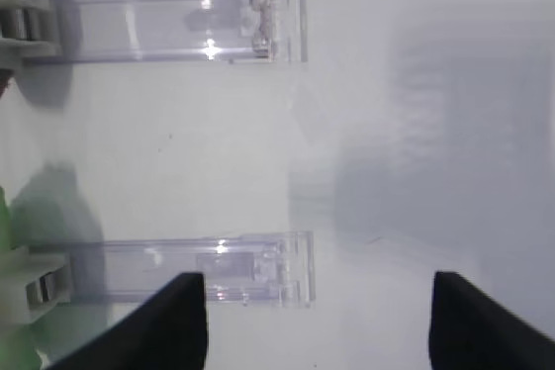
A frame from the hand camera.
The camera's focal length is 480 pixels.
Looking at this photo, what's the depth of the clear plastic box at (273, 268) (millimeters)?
256

